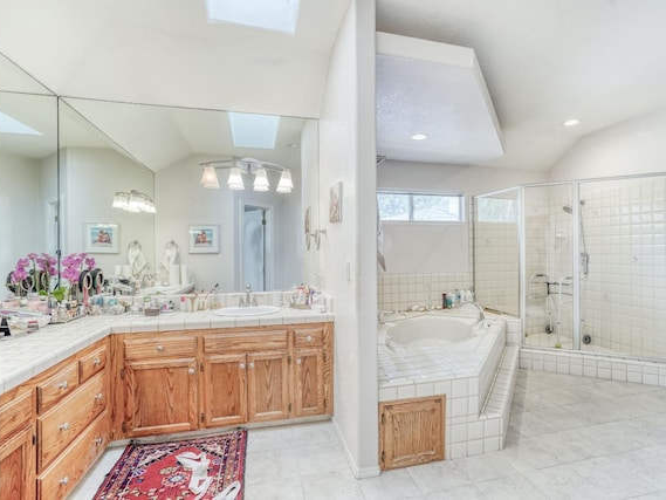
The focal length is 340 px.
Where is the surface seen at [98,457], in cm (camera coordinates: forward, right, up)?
(215, -145, -129)

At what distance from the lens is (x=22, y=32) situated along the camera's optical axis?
6.81 feet

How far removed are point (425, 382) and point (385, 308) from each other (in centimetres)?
189

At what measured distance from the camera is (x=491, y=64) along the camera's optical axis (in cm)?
265

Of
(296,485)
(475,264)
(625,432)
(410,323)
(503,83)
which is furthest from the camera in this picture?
(475,264)

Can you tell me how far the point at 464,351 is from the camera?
8.41 feet

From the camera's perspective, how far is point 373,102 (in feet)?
6.37

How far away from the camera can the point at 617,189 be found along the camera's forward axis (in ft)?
11.9

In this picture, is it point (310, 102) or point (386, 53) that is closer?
point (386, 53)

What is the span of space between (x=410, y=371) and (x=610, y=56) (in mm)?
2909

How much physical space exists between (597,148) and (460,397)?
3.74 meters

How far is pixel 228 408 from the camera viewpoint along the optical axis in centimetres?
242

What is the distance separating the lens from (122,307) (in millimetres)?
2693

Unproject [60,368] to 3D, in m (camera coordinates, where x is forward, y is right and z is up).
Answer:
(1.78, -1.39, -0.60)

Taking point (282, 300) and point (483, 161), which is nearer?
point (282, 300)

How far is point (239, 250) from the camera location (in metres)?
3.02

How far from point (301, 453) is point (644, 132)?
4.54 metres

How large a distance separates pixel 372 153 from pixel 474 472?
77.6 inches

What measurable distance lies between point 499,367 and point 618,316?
1.82 metres

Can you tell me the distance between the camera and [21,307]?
2.24 metres

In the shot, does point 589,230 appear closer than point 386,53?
No

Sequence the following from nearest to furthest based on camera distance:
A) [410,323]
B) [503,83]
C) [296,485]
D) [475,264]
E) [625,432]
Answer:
[296,485]
[625,432]
[503,83]
[410,323]
[475,264]

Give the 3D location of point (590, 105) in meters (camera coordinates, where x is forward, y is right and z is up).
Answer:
(3.32, 2.64, 1.47)
